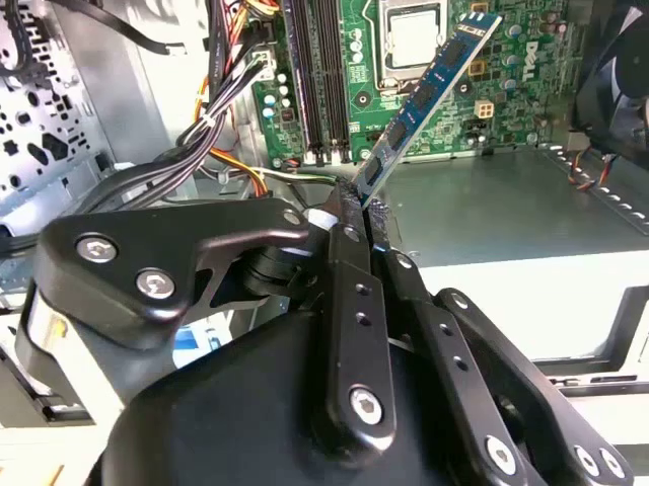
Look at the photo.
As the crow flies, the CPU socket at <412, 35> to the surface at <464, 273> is 6.7in.
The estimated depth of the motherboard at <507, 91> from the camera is 11.7in.
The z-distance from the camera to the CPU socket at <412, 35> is 10.8in.
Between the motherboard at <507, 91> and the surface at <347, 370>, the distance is 11.7in.
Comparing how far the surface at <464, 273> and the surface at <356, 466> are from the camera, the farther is the surface at <464, 273>.
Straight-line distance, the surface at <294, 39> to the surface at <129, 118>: 6.2in.
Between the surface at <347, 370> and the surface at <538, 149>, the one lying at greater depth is the surface at <538, 149>.
